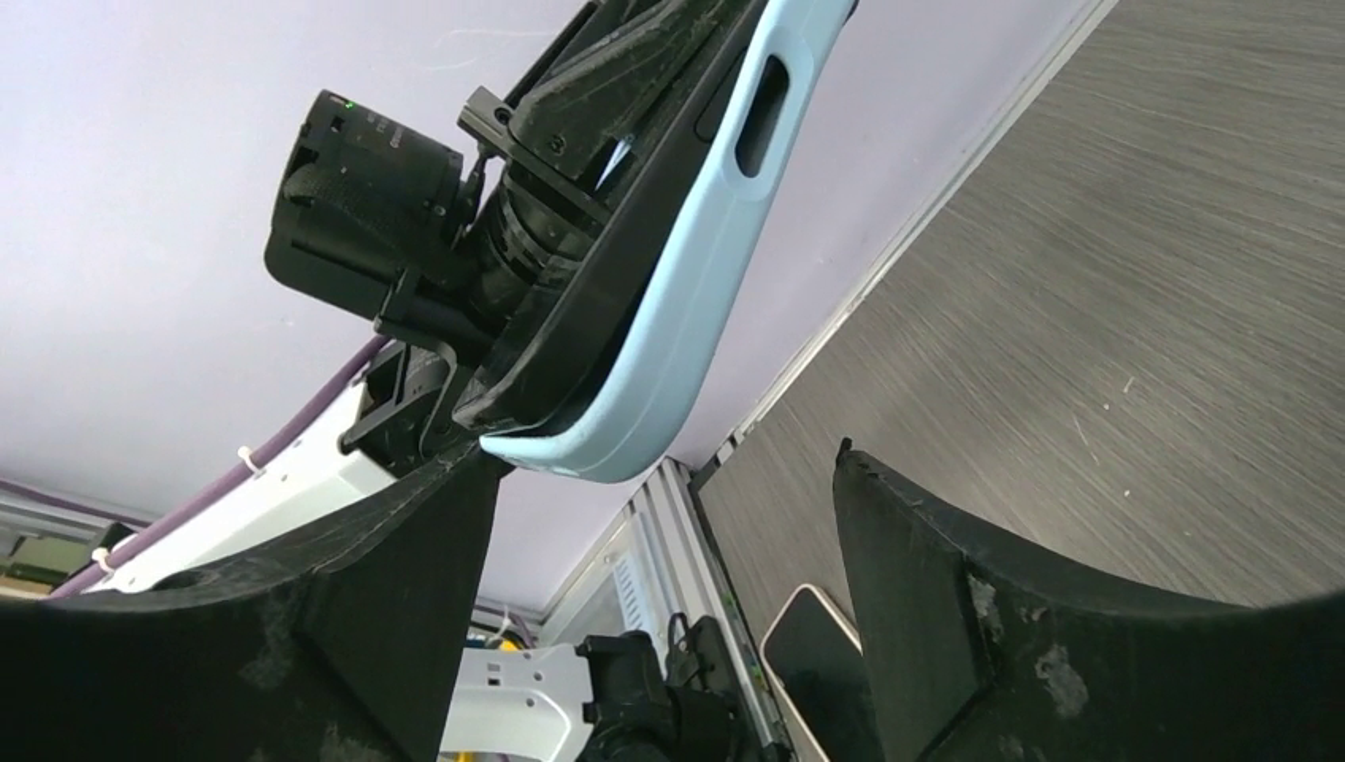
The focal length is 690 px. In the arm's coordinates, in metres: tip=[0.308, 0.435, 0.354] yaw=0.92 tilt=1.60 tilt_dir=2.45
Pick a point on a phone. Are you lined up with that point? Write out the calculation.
Phone: pixel (809, 646)
Going straight down, the gripper lands at: (1237, 743)
Offset right in the picture ≈ -0.233 m
Offset up in the picture ≈ 0.112 m
Picture right, in the arm's axes = (cos(yaw), sin(yaw)) = (cos(0.92), sin(0.92)) = (0.606, 0.796)
Picture up, in the arm's axes = (-sin(yaw), cos(yaw)) = (-0.796, 0.606)
Move = offset right · picture right + offset up · picture up = -0.233 · (0.606, 0.796) + 0.112 · (-0.796, 0.606) = (-0.230, -0.118) m
Target = tip + move = (0.308, 0.435) + (-0.230, -0.118) = (0.078, 0.317) m
Length of the move = √((-0.230)² + (-0.118)²) = 0.259 m
Lined up (within 0.02 m)? 0.259 ≥ 0.02, so no
